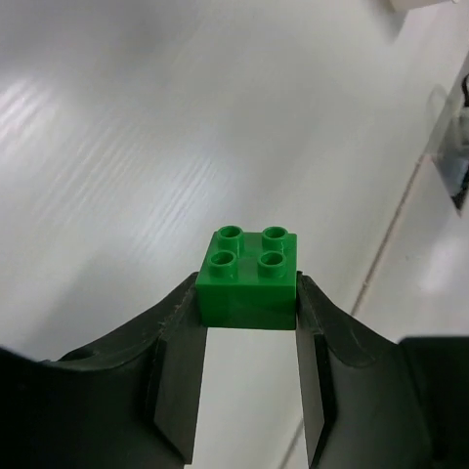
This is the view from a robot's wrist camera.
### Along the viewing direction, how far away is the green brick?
As far as I can tell, the green brick is 12.4 centimeters from the camera.

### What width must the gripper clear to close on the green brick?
The real width of the green brick is roughly 3.1 centimeters.

